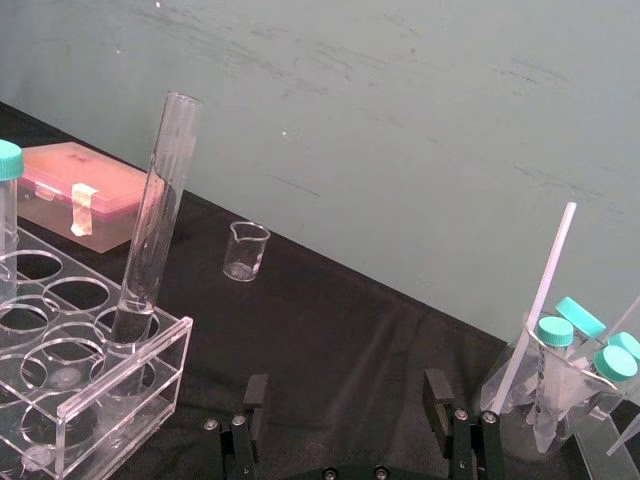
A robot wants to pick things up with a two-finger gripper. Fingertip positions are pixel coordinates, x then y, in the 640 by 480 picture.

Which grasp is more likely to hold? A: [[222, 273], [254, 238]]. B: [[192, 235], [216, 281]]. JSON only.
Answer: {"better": "A", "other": "misses"}

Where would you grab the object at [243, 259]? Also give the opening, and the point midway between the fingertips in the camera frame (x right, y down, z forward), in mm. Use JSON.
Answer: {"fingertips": [[213, 248], [272, 263]], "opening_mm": 60, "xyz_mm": [-81, 10, 398]}

